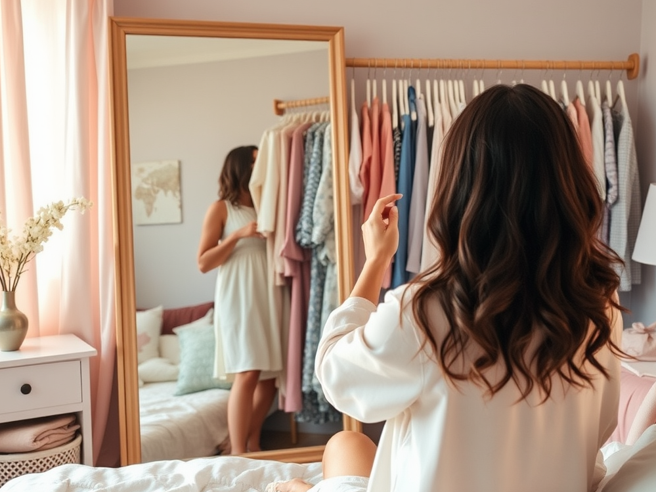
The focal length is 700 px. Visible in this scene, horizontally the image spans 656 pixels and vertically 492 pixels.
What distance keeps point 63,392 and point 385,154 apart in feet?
5.07

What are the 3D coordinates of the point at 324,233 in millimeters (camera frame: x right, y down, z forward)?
(-16, -52, 2881)

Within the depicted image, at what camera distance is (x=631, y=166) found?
3029mm

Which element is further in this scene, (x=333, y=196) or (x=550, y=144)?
(x=333, y=196)

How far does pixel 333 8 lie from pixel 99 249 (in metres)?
1.41

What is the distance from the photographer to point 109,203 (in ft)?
8.97

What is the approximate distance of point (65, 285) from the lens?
2682 mm

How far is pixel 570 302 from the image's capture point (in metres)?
1.08

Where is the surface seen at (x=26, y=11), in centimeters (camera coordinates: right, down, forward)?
(-116, -90, 269)

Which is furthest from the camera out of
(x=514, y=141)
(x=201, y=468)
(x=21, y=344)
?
(x=21, y=344)

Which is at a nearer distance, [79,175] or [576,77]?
[79,175]

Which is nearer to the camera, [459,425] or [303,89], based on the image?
[459,425]

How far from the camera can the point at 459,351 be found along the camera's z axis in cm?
105

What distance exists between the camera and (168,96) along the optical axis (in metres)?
2.70

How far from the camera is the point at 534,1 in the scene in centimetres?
317

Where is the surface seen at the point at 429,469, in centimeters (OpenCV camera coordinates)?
(16, 35, 110)

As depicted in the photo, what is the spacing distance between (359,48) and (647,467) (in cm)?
224

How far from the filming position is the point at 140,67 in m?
2.68

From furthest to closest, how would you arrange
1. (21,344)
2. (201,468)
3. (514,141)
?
(21,344) > (201,468) > (514,141)

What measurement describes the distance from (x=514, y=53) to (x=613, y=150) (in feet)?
2.04

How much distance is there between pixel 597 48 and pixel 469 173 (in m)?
2.53

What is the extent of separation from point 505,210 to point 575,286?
0.16m

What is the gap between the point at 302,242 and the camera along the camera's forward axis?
9.41 feet
